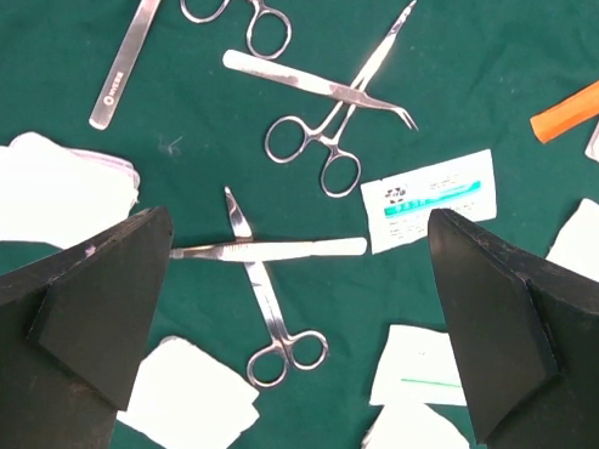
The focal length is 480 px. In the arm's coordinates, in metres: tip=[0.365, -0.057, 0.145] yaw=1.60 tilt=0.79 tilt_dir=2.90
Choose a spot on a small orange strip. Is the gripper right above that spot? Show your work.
Small orange strip: at (589, 102)
Spot straight below the gripper: (246, 163)
Error right in the image ≈ 0.238 m
Error up in the image ≈ 0.033 m
Image right, in the arm's axes = (cos(yaw), sin(yaw)) = (cos(1.60), sin(1.60)) = (-0.029, 1.000)
Image up, in the arm's axes = (-sin(yaw), cos(yaw)) = (-1.000, -0.029)
Move = error right × image right + error up × image up = 0.238 × (-0.029, 1.000) + 0.033 × (-1.000, -0.029) = (-0.040, 0.237) m
Goal = tip + move = (0.365, -0.057) + (-0.040, 0.237) = (0.325, 0.180) m
Length of the move = √((-0.040)² + 0.237²) = 0.240 m
Lined up (within 0.02 m)? 0.240 ≥ 0.02, so no
